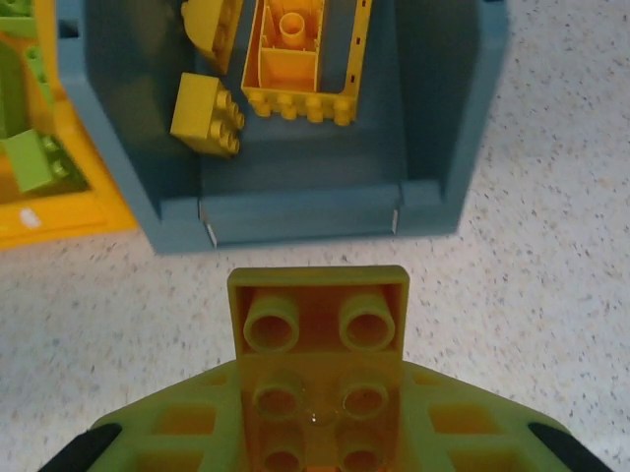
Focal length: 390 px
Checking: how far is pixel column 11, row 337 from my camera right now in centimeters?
24.2 cm.
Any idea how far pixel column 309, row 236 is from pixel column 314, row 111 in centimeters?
7.8 cm.
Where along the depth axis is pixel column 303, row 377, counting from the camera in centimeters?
7.1 cm.
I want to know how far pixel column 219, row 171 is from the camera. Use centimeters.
23.8 cm.
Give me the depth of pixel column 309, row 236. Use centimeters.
19.5 cm.
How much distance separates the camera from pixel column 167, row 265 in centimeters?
24.1 cm.
